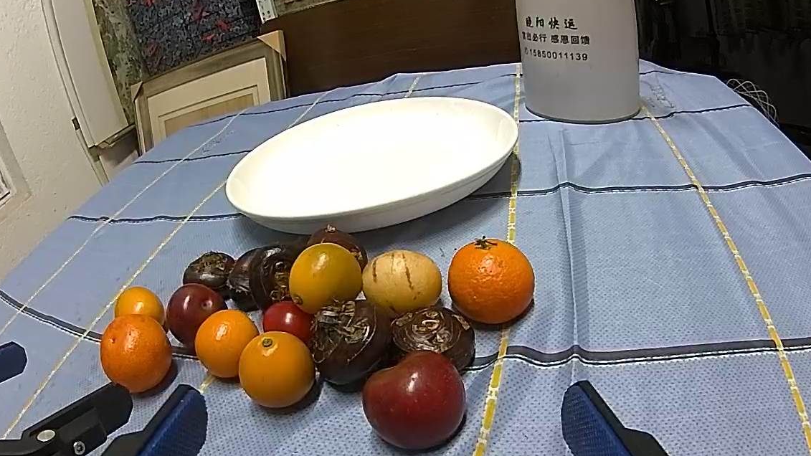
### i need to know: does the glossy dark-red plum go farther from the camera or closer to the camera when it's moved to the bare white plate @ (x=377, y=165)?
Farther

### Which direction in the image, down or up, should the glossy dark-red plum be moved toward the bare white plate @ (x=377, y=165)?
Up

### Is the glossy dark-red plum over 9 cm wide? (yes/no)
No

